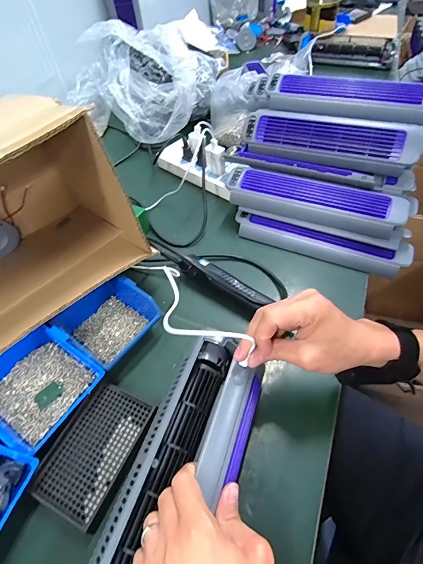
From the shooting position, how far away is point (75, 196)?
0.646m

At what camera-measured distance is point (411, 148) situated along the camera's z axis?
514mm

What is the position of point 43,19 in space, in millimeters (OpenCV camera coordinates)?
(-903, -1418, 1714)

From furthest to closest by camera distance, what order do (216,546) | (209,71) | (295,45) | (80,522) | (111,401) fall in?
1. (295,45)
2. (209,71)
3. (111,401)
4. (80,522)
5. (216,546)

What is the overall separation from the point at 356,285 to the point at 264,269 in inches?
6.30

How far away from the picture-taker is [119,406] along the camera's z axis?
0.427 m

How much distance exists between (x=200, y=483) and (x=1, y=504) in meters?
0.232

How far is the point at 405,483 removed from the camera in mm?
469

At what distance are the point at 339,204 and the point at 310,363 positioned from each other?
0.328 m

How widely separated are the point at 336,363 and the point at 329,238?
28.9 centimetres

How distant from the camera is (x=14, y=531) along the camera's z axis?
0.366m

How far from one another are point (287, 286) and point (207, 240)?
0.178 metres

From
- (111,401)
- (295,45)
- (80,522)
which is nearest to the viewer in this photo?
(80,522)

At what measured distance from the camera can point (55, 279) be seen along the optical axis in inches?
22.68

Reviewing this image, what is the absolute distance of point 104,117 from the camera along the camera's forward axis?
0.923 m

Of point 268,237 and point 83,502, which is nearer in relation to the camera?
point 83,502

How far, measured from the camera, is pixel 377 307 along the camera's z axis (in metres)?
1.266

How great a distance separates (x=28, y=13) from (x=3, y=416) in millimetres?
819

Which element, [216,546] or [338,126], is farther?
[338,126]

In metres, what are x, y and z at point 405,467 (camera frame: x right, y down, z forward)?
(0.287, 0.272, 0.490)

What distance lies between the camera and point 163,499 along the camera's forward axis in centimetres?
30.0

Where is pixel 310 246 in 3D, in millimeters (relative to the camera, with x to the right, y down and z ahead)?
(175, -64, 570)

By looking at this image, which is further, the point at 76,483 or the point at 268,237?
the point at 268,237
